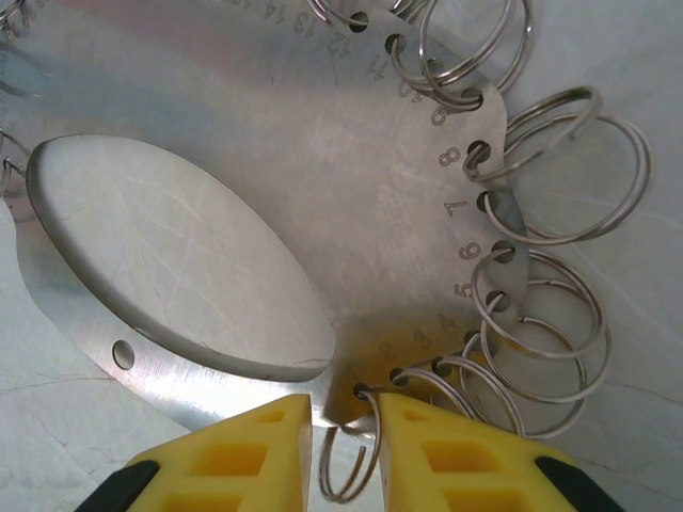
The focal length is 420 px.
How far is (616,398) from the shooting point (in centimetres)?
7.7

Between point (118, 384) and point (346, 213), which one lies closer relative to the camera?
point (346, 213)

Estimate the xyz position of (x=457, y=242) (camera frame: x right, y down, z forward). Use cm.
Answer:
(2.5, -0.3, 8.6)

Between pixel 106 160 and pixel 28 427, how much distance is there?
0.356ft

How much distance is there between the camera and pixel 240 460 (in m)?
0.072

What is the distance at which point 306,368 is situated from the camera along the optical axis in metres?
0.104

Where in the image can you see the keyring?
[473,160]

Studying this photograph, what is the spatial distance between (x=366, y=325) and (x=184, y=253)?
5.5cm

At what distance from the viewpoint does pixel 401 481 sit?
0.062 meters

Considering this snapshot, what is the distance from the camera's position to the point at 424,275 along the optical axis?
0.294 ft

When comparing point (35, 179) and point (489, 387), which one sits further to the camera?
point (35, 179)

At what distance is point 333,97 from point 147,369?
96mm

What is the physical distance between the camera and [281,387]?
0.108 metres

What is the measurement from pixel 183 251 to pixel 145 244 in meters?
0.014

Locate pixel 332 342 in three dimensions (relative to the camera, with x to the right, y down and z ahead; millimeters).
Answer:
(-1, 20, 100)

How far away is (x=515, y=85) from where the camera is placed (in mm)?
78

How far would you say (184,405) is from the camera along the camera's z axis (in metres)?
0.122

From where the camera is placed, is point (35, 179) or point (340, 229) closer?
point (340, 229)
